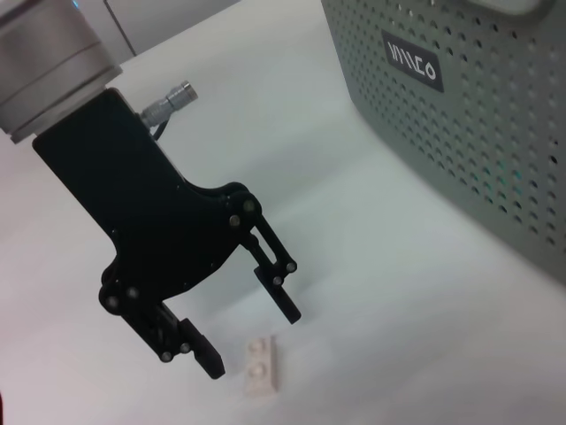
> What's the camera's distance to pixel column 412, row 77 in millimetres?
Roughly 297 mm
> is pixel column 296, row 367 closer than 700 mm to the camera
(yes/no)
Yes
> How far back from the lens is the small pale flat block located at column 263, row 366 in millimetres?
Roughly 303 mm
